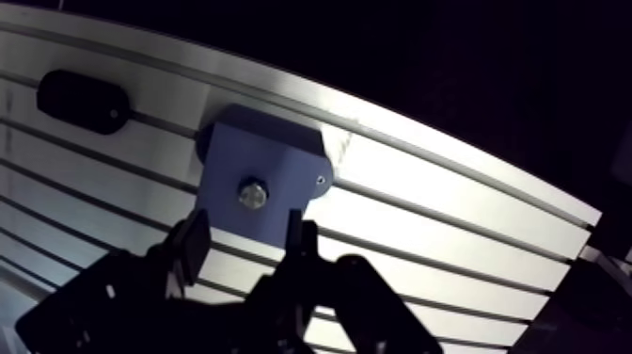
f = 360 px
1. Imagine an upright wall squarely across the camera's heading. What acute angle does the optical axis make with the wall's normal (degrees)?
69 degrees
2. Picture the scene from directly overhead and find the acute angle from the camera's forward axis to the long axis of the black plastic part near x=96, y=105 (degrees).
66 degrees
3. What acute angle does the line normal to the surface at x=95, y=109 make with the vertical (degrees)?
7 degrees
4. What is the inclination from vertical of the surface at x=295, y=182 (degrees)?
90 degrees
